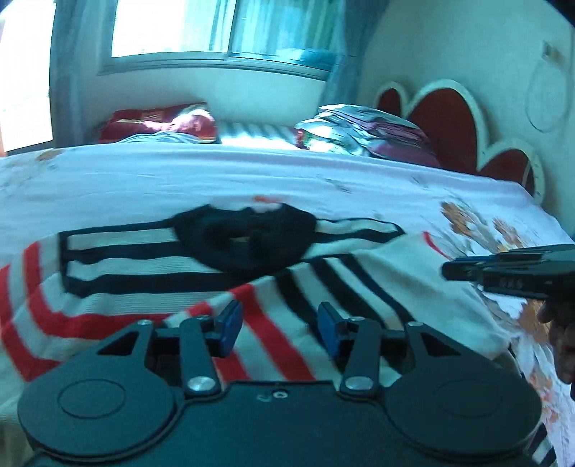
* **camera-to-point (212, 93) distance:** 156 centimeters.
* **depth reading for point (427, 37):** 123 centimeters.
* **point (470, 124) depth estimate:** 107 centimeters.
